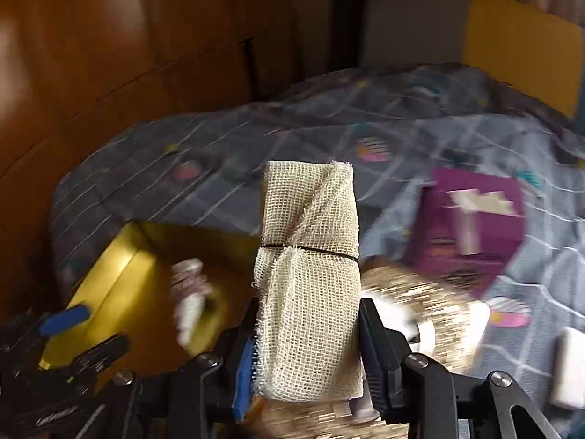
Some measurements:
Does the cream gauze cloth roll span less than 5.2 centimeters in width? Format: JSON
Answer:
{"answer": true}
Is the purple carton @ column 470, row 224 farther from or closer to the camera than the cream gauze cloth roll? State which. Format: JSON
Answer:
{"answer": "farther"}
Horizontal centring check: should the purple carton @ column 470, row 224 move left or right, with the camera held still? Format: JSON
Answer:
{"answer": "left"}
Which horizontal direction does the cream gauze cloth roll take toward the purple carton @ column 470, row 224 in this image, right or left? Format: JSON
Answer:
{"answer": "right"}
Answer down or up: on screen, which way is the cream gauze cloth roll from the purple carton @ column 470, row 224? Format: JSON
Answer:
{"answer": "down"}
